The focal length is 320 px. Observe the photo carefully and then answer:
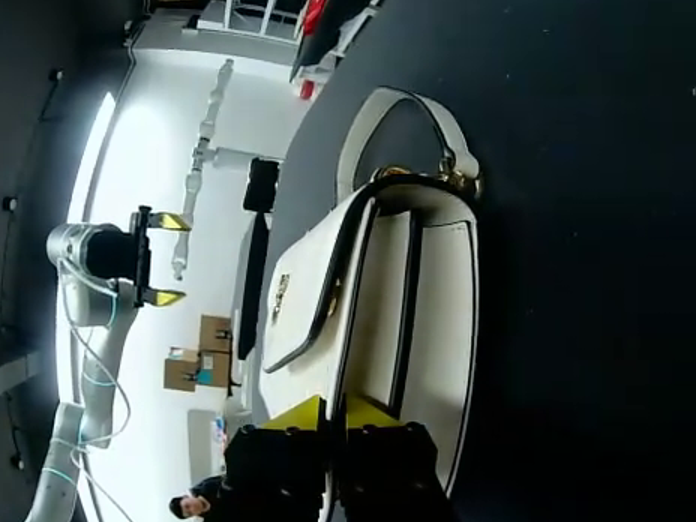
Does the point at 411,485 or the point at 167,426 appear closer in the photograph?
the point at 411,485

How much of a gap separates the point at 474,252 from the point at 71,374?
3.64 m

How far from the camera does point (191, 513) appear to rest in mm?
1576

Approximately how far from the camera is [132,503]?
211.2cm

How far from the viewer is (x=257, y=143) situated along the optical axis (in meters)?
3.11

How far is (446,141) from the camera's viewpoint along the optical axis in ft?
0.46

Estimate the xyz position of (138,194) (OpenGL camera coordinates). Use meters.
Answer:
(-2.005, 0.675, -2.534)

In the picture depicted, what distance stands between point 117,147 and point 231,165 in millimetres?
1656

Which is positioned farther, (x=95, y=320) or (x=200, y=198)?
(x=200, y=198)

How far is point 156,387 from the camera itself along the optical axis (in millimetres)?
2455

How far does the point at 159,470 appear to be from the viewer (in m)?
2.34

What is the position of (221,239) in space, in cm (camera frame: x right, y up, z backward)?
(-118.9, 21.4, -281.5)

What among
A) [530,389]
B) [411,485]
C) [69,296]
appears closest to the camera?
[411,485]

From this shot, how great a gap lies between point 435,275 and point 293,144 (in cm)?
64.8

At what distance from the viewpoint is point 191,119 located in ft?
9.12

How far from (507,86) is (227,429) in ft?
10.08

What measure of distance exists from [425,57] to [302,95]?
3.58 m

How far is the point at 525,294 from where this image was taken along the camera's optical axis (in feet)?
0.34

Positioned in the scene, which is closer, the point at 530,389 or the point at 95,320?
the point at 530,389

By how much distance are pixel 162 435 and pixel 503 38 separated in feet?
11.56

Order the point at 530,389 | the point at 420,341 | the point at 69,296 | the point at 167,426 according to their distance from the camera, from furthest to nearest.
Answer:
the point at 167,426 > the point at 69,296 > the point at 420,341 > the point at 530,389

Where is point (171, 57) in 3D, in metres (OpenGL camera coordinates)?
(-1.953, 2.365, -2.652)

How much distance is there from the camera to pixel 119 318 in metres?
0.53
